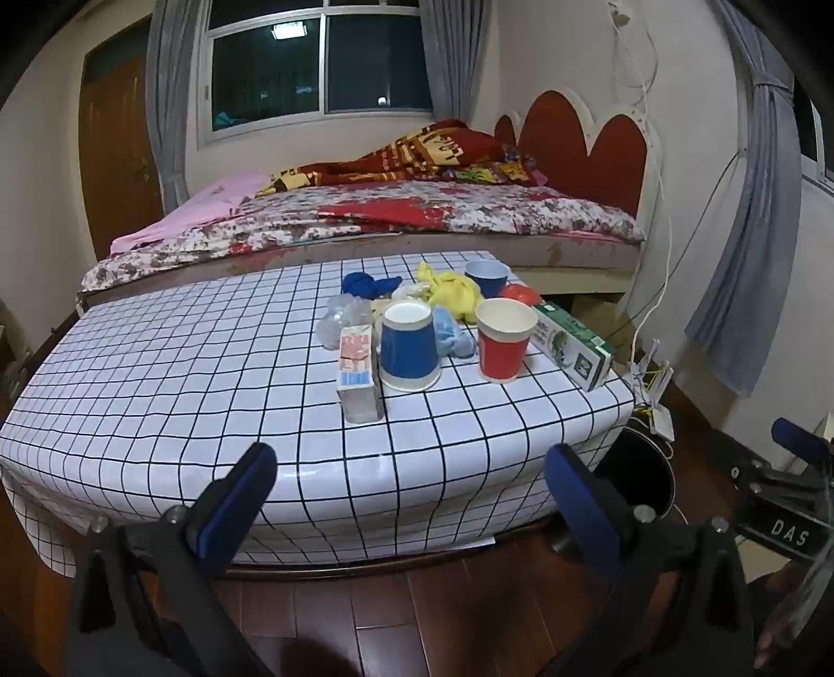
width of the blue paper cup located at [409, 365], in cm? approx. 5.8 cm
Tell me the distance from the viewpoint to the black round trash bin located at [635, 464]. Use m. approx. 0.527 m
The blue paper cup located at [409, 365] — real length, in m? approx. 0.099 m
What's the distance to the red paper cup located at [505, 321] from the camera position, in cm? approx. 33.3 cm
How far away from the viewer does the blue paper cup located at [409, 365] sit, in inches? approx. 13.3 in
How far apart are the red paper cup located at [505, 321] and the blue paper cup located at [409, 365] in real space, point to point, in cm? approx. 11.4 cm
